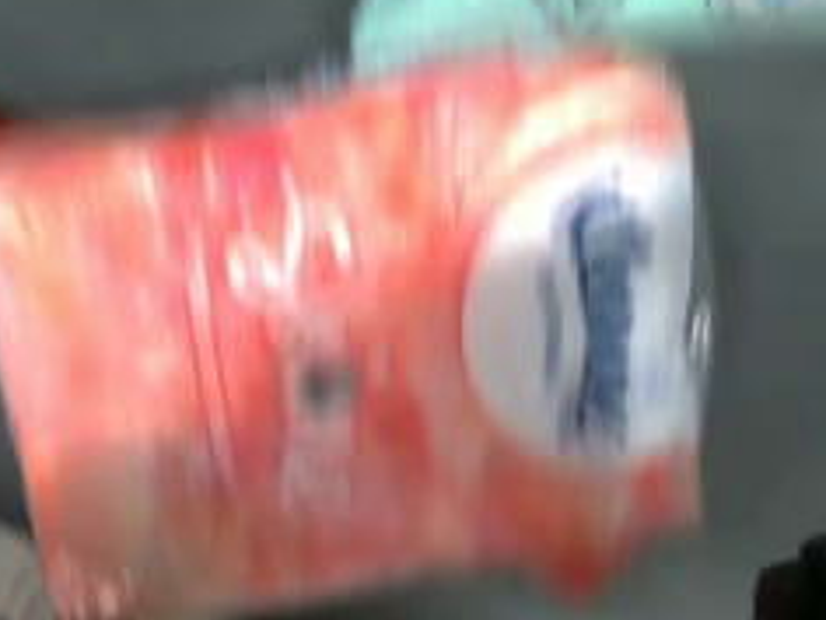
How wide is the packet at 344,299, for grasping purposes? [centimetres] 7.3
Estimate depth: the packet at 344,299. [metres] 0.114
